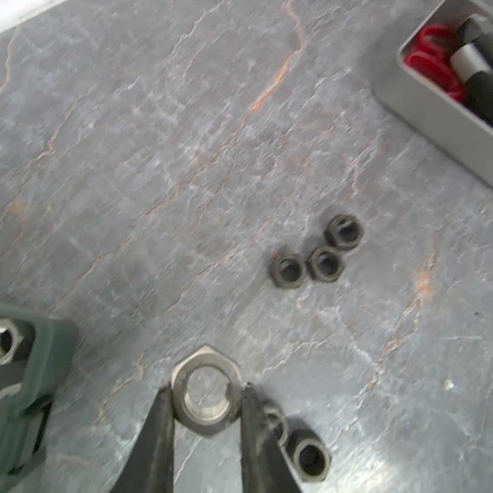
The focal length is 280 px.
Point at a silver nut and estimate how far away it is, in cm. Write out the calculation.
Location: (208, 422)
Edge pixels: (172, 390), (241, 390)
Size in pixels = 241 - 172 = 69 px
Real size: about 2.3 cm
Depth = focal length * real size / size in pixels = 280 * 2.3 / 69 = 9.3 cm
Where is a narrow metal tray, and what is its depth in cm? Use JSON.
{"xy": [449, 120], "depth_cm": 19.1}
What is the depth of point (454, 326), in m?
0.179
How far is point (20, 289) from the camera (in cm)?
18.4
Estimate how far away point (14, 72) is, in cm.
22.4
